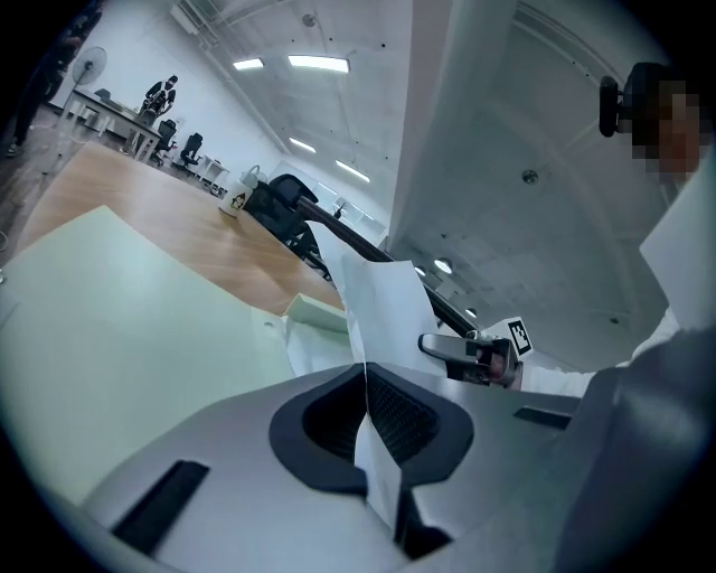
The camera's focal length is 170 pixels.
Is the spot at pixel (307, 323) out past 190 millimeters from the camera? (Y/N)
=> Y.
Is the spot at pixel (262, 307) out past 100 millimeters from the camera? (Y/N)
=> Y.
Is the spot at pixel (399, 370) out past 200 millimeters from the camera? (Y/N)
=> N.
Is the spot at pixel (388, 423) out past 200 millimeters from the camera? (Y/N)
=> N.
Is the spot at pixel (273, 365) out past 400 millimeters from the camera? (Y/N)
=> N.
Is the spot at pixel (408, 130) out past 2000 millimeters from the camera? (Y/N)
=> N.
